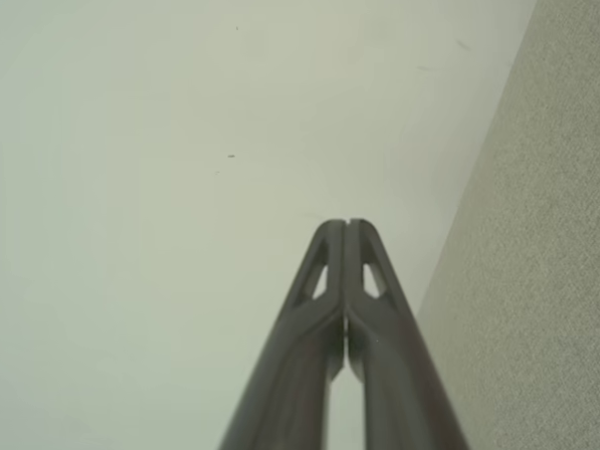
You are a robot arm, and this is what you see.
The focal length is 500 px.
depth at the point at column 182, row 433 - 40 inches.
the point at column 452, row 342 depth from viewpoint - 16 inches.
depth reading for the point at column 494, row 305 - 13 inches.
the point at column 71, row 275 distance to camera - 30 inches.
distance from camera to the point at column 144, row 217 - 27 inches.
depth of the point at column 227, row 119 - 23 inches.
distance the point at column 343, row 23 to the point at column 227, row 119 - 7 inches.
